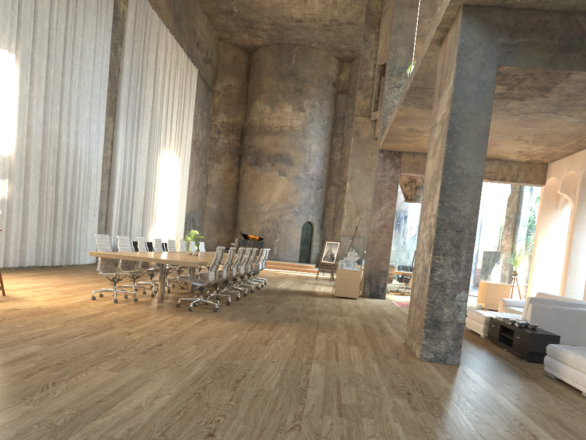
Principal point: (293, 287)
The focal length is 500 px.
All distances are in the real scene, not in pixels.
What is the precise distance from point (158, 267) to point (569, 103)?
25.4 ft

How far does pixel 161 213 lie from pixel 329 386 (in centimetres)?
1698

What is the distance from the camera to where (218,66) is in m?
26.6

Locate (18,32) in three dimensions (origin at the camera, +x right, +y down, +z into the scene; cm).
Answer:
(-567, -526, 1039)

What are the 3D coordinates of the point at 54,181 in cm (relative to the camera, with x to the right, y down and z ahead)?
(-579, -259, 1222)

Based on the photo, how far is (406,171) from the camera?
12986 millimetres

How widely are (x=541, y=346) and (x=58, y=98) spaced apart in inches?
461

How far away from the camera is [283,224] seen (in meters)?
26.8

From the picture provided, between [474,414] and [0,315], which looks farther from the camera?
[0,315]

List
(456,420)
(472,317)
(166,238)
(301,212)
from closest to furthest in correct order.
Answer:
(456,420) < (472,317) < (166,238) < (301,212)

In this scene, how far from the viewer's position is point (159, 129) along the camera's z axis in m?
18.8

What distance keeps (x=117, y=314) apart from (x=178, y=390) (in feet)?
11.3

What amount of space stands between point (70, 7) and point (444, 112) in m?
10.6

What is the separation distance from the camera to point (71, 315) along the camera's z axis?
6.29m

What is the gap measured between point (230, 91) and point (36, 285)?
21.1 m

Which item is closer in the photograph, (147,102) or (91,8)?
(91,8)

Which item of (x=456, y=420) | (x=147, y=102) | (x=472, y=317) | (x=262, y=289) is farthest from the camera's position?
(x=147, y=102)

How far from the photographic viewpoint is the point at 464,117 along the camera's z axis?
214 inches

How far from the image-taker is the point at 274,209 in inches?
1051

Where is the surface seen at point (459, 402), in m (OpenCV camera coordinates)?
(1.36, 0.93, 4.10)

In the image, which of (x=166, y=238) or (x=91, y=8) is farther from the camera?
(x=166, y=238)

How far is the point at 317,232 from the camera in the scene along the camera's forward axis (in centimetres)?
2786

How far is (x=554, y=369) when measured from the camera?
534 cm
